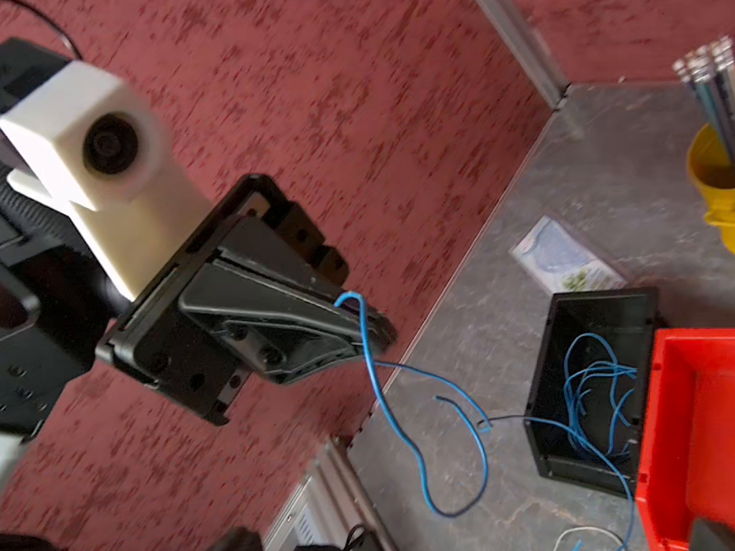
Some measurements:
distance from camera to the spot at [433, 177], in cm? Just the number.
78.5

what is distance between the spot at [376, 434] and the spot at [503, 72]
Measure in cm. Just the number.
61.2

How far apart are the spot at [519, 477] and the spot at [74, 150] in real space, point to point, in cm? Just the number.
49.9

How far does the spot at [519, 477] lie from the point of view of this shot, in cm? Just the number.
50.0

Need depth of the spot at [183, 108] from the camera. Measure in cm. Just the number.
63.8

